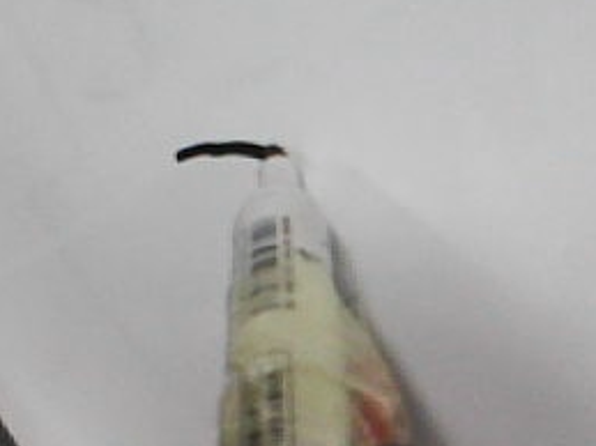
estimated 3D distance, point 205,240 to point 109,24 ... 46 mm
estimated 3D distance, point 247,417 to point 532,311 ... 60 mm
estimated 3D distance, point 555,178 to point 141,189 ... 83 mm
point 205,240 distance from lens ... 203 mm
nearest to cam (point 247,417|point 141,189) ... point 247,417
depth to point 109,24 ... 214 mm
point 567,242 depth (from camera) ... 161 mm
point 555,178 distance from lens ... 161 mm
